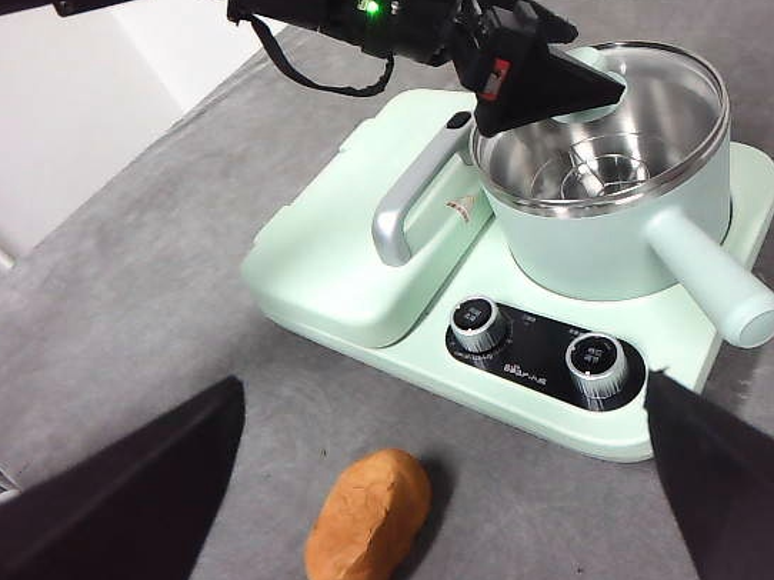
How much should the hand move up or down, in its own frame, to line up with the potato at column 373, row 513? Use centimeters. Down by 21.4 centimeters
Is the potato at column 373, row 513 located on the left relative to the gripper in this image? Yes
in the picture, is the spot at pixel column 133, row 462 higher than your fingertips No
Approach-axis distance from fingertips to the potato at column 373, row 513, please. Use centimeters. 19.1 centimeters
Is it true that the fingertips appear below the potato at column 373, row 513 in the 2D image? No
